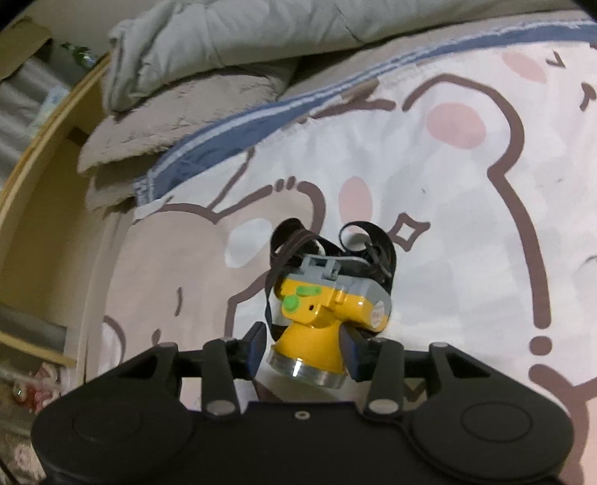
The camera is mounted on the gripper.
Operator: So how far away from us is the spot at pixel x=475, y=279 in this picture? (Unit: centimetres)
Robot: 14.7 centimetres
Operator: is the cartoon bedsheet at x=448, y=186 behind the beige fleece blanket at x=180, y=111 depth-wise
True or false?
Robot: false
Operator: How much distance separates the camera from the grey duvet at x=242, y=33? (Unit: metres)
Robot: 0.287 metres
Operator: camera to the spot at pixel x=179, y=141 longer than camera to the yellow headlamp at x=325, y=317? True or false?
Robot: true
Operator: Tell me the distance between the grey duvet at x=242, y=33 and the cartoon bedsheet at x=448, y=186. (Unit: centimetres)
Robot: 34.5 centimetres
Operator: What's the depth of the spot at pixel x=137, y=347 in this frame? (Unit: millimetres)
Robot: 289 millimetres
